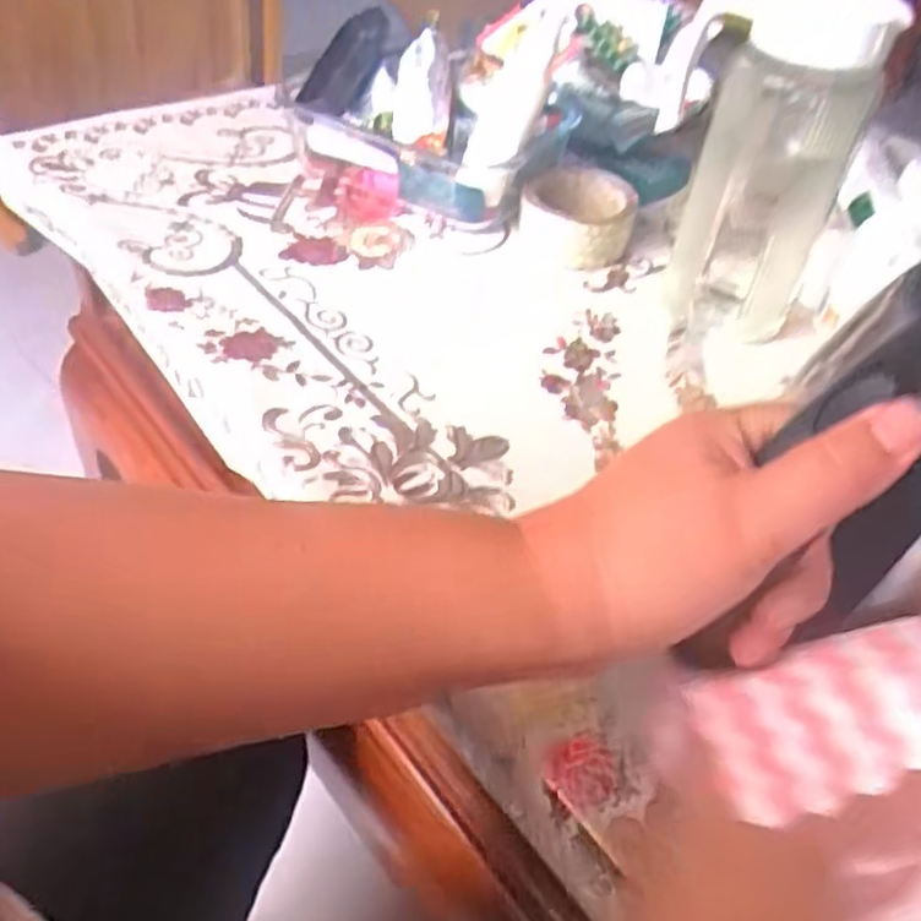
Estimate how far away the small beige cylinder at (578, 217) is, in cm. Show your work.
Endpoints: (518, 220), (636, 219)
Real span ~ 8.8 cm
Apparent span = sqrt((636 - 518)**2 + (220 - 219)**2) = 118 px
Focal length ~ 830 px
Distance = focal length * real span / apparent span = 830 * 8.8 / 118 = 61.9 cm
